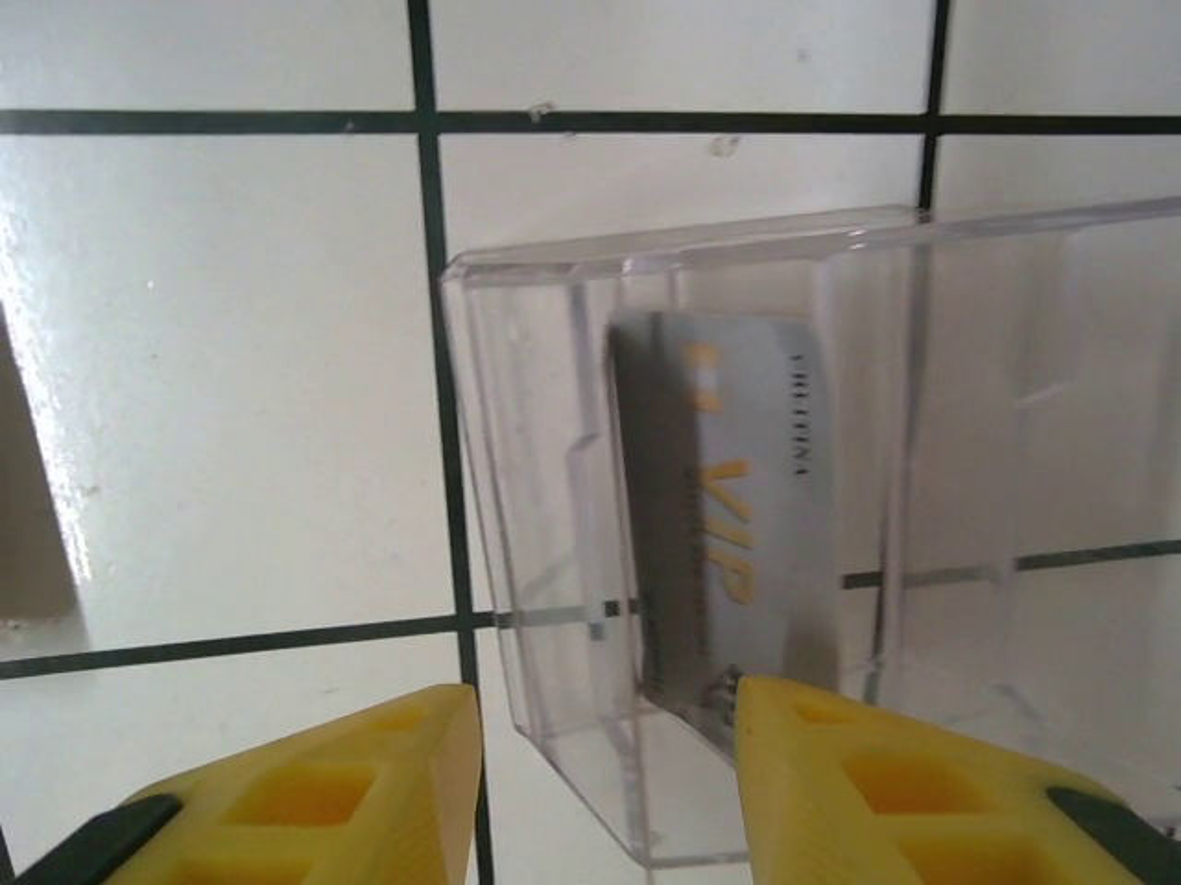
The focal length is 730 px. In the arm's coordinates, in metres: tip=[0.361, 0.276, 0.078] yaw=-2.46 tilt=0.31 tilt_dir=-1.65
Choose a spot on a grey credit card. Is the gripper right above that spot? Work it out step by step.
Grey credit card: pixel (724, 419)
Spot straight below the gripper: (536, 544)
Gap right in the image ≈ 0.024 m
Gap up in the image ≈ 0.034 m
Image right, in the arm's axes = (cos(yaw), sin(yaw)) = (cos(-2.46), sin(-2.46)) = (-0.777, -0.630)
Image up, in the arm's axes = (-sin(yaw), cos(yaw)) = (0.630, -0.777)
Move = gap right * image right + gap up * image up = 0.024 * (-0.777, -0.630) + 0.034 * (0.630, -0.777) = (0.003, -0.042) m
Target = tip + move = (0.361, 0.276) + (0.003, -0.042) = (0.364, 0.234) m
Length of the move = sqrt(0.003^2 + (-0.042)^2) = 0.042 m
Lined up (within 0.02 m)? 0.042 >= 0.02, so no
